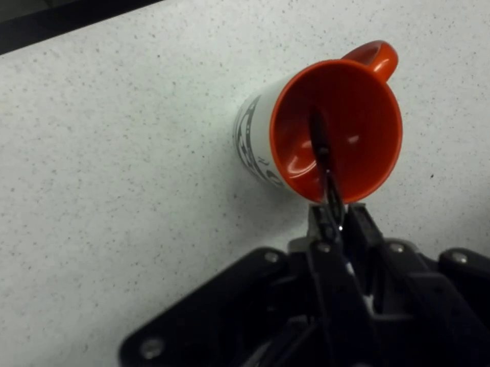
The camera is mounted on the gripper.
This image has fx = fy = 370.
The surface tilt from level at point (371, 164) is 84°.
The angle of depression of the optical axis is 76°.
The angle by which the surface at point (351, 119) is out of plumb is 19°.
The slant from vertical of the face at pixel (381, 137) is 4°.
